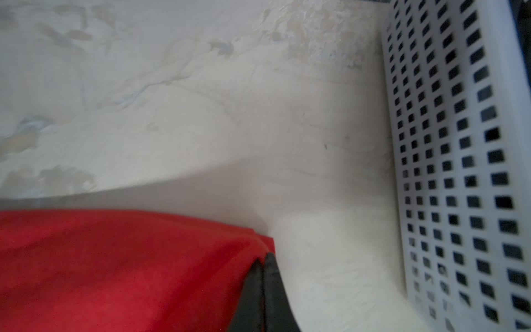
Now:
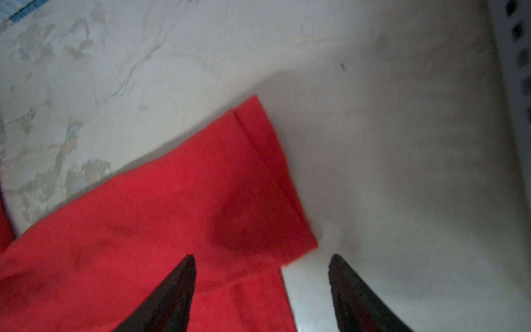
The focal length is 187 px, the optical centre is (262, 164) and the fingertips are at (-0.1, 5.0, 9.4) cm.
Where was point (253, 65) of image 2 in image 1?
[268, 126]
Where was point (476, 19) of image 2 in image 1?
[386, 142]
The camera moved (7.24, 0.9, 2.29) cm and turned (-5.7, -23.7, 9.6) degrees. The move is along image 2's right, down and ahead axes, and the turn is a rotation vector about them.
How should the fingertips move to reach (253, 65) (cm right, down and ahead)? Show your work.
In image 1: (268, 126)
Lens distortion: small
With the camera's turn undone = (268, 126) rotated by (5.7, 23.7, -9.6) degrees = (343, 93)
Disparity in x = 343 - 253 = 90 px
Pixels from centre = 343 - 262 = 81 px
Depth = (focal length * move right - pixels from centre * move ahead) / disparity = (187 * 7.24 - 81 * 2.29) / 90 = (1353.88 - 185.49) / 90 = 1168.39 / 90 = 13.0 cm
Right of the camera ~ -0.7 cm
Down from the camera ~ -6.3 cm
Offset = (right, down, depth) - fingertips = (-0.7, -6.3, 13.0) - (-0.1, 5.0, 9.4) = (-0.6, -11.3, 3.6) cm
Between the fingers? no
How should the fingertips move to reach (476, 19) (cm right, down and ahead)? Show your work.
In image 1: (386, 142)
Lens distortion: small
With the camera's turn undone = (386, 142) rotated by (5.7, 23.7, -9.6) degrees = (548, 64)
Disparity in x = 548 - 476 = 72 px
Pixels from centre = 548 - 262 = 286 px
Depth = (focal length * move right - pixels from centre * move ahead) / disparity = (187 * 7.24 - 286 * 2.29) / 72 = (1353.88 - 654.94) / 72 = 698.94 / 72 = 9.7 cm
Right of the camera ~ 11.2 cm
Down from the camera ~ -7.0 cm
Offset = (right, down, depth) - fingertips = (11.2, -7.0, 9.7) - (-0.1, 5.0, 9.4) = (11.3, -12.0, 0.3) cm
Between the fingers? no
